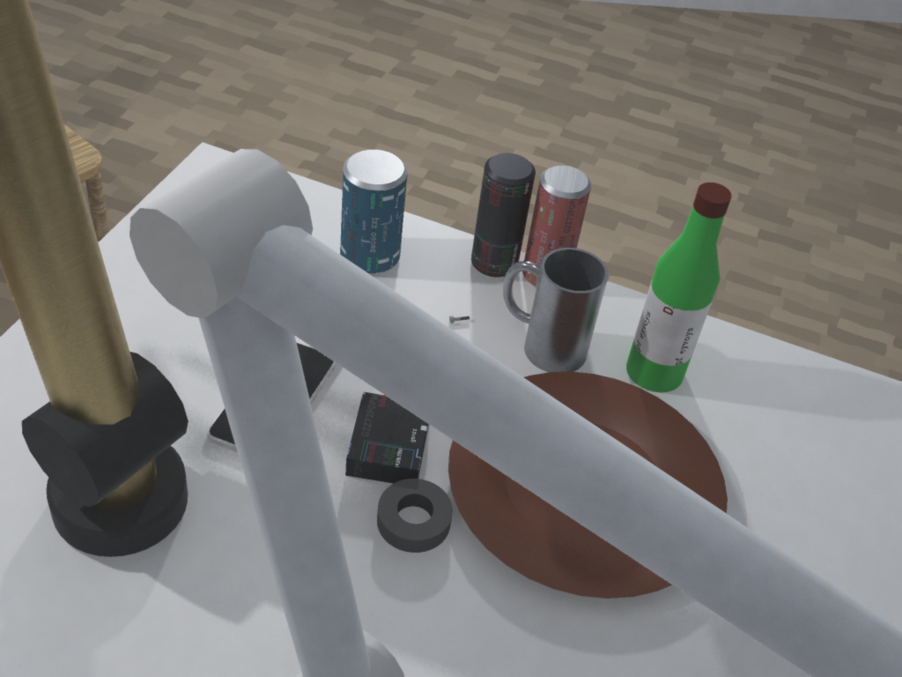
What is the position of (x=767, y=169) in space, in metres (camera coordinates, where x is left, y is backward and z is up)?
(-0.851, -2.977, 0.453)

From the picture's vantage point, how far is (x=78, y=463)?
2.741 feet

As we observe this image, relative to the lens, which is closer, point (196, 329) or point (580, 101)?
point (196, 329)

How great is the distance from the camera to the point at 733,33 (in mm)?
3481

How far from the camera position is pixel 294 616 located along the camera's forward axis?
0.602 m

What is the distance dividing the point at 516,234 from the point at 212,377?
350 millimetres

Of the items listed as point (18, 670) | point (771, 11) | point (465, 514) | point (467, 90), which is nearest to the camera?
point (18, 670)

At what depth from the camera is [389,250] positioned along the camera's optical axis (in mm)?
1180

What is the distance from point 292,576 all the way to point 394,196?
0.611m

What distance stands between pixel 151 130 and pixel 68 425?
2.140 meters

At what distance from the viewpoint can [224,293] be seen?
17.88 inches

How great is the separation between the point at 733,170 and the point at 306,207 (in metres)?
2.642

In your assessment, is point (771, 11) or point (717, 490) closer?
point (717, 490)

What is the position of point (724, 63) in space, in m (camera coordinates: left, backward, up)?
(-0.827, -3.347, 0.832)

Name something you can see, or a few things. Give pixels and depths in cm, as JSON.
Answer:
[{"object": "can", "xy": [557, 213], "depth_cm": 113.0}]

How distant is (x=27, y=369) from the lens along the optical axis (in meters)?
1.057

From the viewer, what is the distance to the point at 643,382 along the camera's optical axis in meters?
1.115

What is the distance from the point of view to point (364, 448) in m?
0.998
